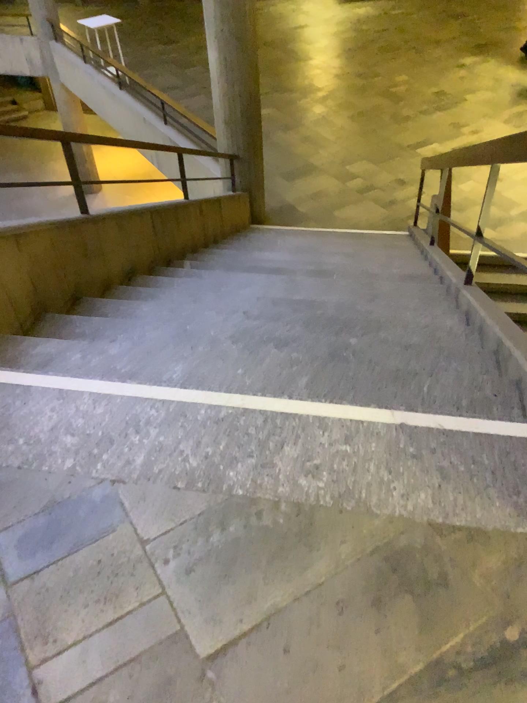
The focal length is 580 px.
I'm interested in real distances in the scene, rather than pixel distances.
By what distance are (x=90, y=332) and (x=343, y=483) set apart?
4.58ft

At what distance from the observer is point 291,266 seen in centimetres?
410

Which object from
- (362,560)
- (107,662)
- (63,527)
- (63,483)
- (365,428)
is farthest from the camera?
(365,428)

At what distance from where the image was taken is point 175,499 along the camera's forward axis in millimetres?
1472

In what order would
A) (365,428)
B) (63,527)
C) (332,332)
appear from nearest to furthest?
(63,527) < (365,428) < (332,332)

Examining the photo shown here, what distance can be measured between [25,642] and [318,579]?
2.11ft

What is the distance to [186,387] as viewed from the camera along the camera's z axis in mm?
1935

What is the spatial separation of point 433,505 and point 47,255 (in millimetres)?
1963

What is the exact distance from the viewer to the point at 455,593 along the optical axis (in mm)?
1273

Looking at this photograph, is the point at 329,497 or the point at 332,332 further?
the point at 332,332

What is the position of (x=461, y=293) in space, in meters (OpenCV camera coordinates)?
(1.07, -0.27, 3.11)

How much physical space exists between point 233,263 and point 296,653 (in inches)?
127

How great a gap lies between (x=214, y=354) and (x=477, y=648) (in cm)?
135

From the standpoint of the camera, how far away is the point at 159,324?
2625mm

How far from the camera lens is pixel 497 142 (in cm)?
288

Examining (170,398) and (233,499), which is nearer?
(233,499)

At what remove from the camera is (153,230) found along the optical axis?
3965 millimetres

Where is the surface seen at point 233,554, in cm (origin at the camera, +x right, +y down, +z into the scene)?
(-7, 49, 136)

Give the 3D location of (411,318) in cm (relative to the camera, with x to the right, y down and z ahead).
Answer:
(73, -12, 282)

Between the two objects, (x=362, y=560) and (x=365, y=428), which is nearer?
(x=362, y=560)

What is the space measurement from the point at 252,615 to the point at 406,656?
1.07 ft

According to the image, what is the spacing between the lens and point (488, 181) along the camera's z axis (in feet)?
9.59

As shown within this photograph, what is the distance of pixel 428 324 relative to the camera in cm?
277
